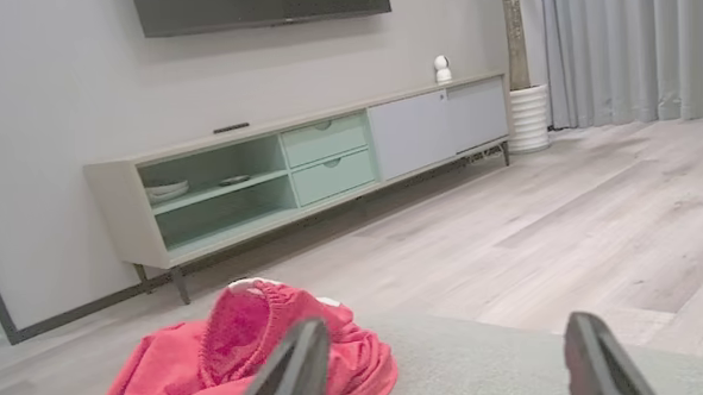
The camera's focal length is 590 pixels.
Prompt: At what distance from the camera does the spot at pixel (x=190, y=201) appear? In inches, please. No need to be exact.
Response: Somewhere near 84 inches.

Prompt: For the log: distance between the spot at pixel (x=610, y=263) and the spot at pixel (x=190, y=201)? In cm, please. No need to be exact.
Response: ~141 centimetres

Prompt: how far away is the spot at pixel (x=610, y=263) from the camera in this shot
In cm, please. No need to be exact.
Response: Roughly 153 centimetres from the viewpoint.

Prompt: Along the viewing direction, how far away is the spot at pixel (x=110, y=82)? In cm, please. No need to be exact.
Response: Maybe 228 centimetres.

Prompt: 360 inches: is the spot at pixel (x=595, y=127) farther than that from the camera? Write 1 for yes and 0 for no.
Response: 0

